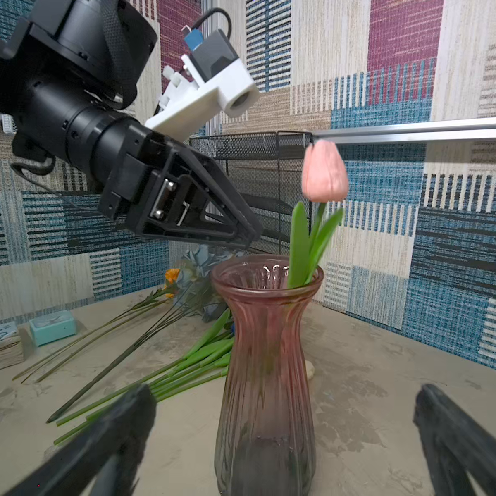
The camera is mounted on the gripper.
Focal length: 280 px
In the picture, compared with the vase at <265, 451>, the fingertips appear higher.
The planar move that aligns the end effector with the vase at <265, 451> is 1.5 cm to the left and 18.0 cm down.
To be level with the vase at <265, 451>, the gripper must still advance 8.3 cm.
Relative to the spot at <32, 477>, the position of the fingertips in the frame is higher.
